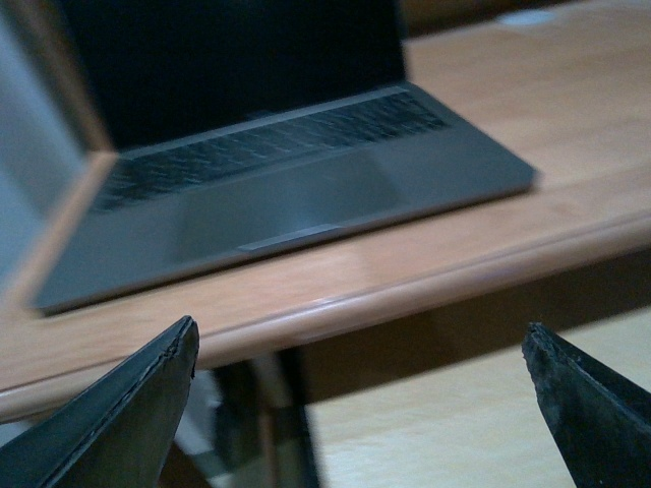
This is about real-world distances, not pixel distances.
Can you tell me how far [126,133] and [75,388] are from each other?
28.1 cm

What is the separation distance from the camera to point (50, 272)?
255 millimetres

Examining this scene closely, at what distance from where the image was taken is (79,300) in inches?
8.97

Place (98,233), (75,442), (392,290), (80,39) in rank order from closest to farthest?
(75,442) → (392,290) → (98,233) → (80,39)

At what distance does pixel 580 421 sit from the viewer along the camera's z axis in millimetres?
80

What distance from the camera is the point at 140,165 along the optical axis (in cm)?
37.1

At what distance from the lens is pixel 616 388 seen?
2.91 inches

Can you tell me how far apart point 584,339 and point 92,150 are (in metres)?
0.467

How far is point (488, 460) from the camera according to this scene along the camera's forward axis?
0.203 meters

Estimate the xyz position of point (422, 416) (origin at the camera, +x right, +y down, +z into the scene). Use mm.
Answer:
(55, 93, 227)

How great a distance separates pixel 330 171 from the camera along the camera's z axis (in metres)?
0.292

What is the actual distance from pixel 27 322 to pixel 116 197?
0.419ft

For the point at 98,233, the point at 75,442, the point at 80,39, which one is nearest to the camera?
the point at 75,442

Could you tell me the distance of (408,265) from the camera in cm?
21.4

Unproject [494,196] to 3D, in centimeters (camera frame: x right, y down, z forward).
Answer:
(10.1, -3.2, 24.2)

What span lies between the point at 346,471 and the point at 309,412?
0.040 metres

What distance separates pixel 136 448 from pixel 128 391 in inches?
0.47

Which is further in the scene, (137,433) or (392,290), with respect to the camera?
(392,290)

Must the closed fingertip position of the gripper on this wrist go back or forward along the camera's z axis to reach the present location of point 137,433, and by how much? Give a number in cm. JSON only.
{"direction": "back", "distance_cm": 2.8}

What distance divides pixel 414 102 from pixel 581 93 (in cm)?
14.6

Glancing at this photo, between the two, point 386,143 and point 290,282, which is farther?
point 386,143

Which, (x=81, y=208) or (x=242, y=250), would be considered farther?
(x=81, y=208)

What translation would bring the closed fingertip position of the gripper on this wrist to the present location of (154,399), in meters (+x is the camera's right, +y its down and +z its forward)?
(-0.042, 0.008, -0.024)

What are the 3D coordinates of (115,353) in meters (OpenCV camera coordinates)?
(-0.103, 0.051, 0.199)

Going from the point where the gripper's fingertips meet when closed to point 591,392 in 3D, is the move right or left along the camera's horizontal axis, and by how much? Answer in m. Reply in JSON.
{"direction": "right", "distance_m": 0.042}

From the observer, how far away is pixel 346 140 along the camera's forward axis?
328 millimetres

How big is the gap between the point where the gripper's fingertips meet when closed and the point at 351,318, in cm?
10.0
